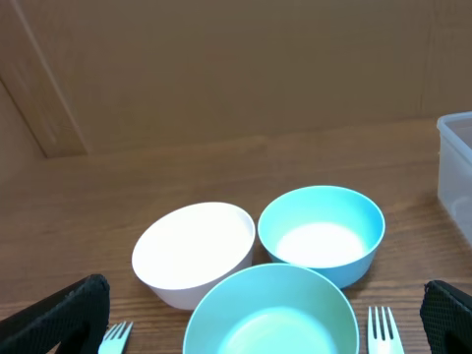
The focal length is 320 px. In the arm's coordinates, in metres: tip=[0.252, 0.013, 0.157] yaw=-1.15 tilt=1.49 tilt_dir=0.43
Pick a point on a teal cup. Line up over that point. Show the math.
Teal cup: at (323, 221)
Going straight down, the gripper lands: below the picture
Offset right in the picture ≈ 0.045 m
Offset up in the picture ≈ 0.228 m
Picture right, in the arm's axes = (cos(yaw), sin(yaw)) = (cos(-1.15), sin(-1.15)) = (0.408, -0.913)
Picture up, in the arm's axes = (-sin(yaw), cos(yaw)) = (0.913, 0.408)
Move = offset right · picture right + offset up · picture up = 0.045 · (0.408, -0.913) + 0.228 · (0.913, 0.408) = (0.227, 0.052) m
Goal = tip + move = (0.252, 0.013) + (0.227, 0.052) = (0.479, 0.065) m
Length of the move = √(0.227² + 0.052²) = 0.233 m
Lined up already (within 0.02 m)? 0.233 ≥ 0.02, so no
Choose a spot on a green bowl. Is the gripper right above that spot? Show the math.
Green bowl: at (274, 310)
Going straight down, the gripper lands: below the picture
Offset right in the picture ≈ -0.013 m
Offset up in the picture ≈ 0.112 m
Picture right, in the arm's axes = (cos(yaw), sin(yaw)) = (cos(-1.15), sin(-1.15)) = (0.408, -0.913)
Picture up, in the arm's axes = (-sin(yaw), cos(yaw)) = (0.913, 0.408)
Move = offset right · picture right + offset up · picture up = -0.013 · (0.408, -0.913) + 0.112 · (0.913, 0.408) = (0.097, 0.058) m
Goal = tip + move = (0.252, 0.013) + (0.097, 0.058) = (0.349, 0.071) m
Length of the move = √(0.097² + 0.058²) = 0.113 m
Lined up (within 0.02 m)? 0.113 ≥ 0.02, so no
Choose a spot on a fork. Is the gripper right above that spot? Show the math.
Fork: at (383, 338)
Going straight down, the gripper lands: below the picture
Offset right in the picture ≈ 0.070 m
Offset up in the picture ≈ 0.081 m
Picture right, in the arm's axes = (cos(yaw), sin(yaw)) = (cos(-1.15), sin(-1.15)) = (0.408, -0.913)
Picture up, in the arm's axes = (-sin(yaw), cos(yaw)) = (0.913, 0.408)
Move = offset right · picture right + offset up · picture up = 0.070 · (0.408, -0.913) + 0.081 · (0.913, 0.408) = (0.103, -0.031) m
Goal = tip + move = (0.252, 0.013) + (0.103, -0.031) = (0.355, -0.018) m
Length of the move = √(0.103² + (-0.031)²) = 0.108 m
Lined up (within 0.02 m)? 0.108 ≥ 0.02, so no
